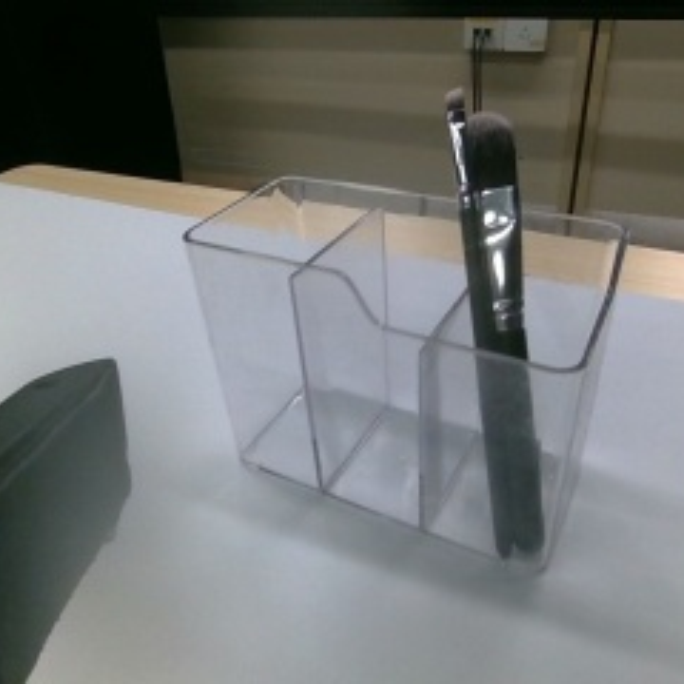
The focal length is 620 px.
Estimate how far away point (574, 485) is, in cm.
21.9
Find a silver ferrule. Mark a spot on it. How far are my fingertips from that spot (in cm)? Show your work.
Where the fingertips would meet: at (409, 377), depth ≈ 11.2 cm
Silver ferrule: at (497, 209), depth ≈ 19.4 cm
Ahead = object depth − fingertip depth = 19.4 − 11.2 = 8.2 cm
Right of the fingertips ≈ 3.4 cm
Down from the fingertips ≈ -4.8 cm
Total distance = √(ahead² + right² + down²) = √(8.2² + 3.4² + (-4.8)²) = 10.1 cm
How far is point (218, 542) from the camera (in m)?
0.221
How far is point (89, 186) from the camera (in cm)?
59.6
